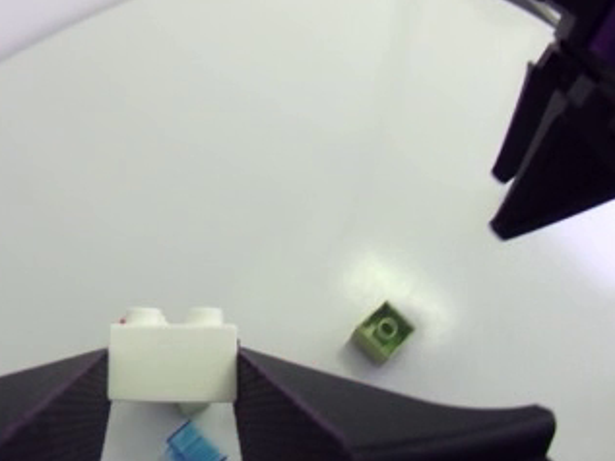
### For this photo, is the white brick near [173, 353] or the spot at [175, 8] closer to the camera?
white brick near [173, 353]

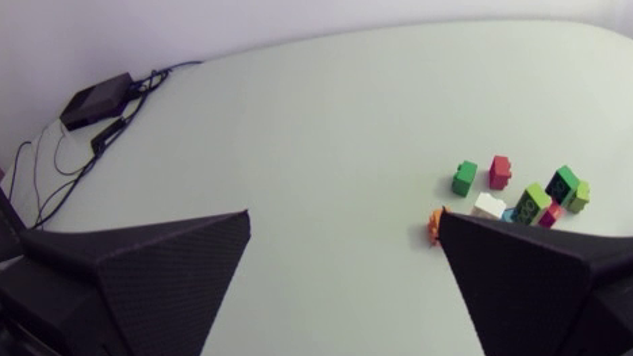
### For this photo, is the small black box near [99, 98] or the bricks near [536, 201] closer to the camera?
bricks

